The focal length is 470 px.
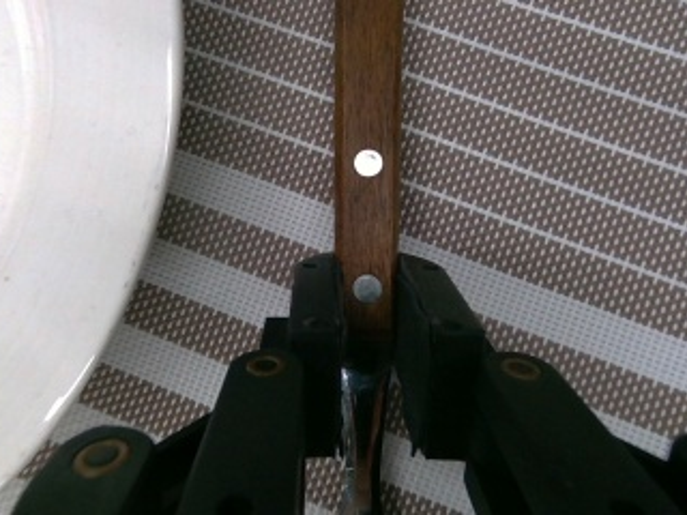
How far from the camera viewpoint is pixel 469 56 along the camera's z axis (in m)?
0.115

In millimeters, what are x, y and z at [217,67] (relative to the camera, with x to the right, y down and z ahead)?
(-32, -48, 116)

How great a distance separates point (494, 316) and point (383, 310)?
0.126 feet

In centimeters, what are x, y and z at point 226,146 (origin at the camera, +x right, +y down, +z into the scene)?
(-2.9, -2.7, 11.5)

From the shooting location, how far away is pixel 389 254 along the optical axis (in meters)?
0.087

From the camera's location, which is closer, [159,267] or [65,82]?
[65,82]

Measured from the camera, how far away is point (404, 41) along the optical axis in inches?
4.55

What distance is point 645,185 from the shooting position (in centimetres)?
11.3

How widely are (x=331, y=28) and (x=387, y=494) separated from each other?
0.112 metres

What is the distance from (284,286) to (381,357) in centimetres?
3.6

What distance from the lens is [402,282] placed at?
8.5 cm

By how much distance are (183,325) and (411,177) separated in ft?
0.218

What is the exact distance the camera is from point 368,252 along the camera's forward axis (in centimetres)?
8.7

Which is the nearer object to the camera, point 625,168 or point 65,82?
point 65,82

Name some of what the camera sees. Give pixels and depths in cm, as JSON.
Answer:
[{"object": "striped mat", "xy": [561, 194], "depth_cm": 11.4}]

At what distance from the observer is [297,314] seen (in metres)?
0.073

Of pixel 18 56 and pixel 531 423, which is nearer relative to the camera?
pixel 531 423

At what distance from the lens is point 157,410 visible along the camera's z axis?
11.2 cm
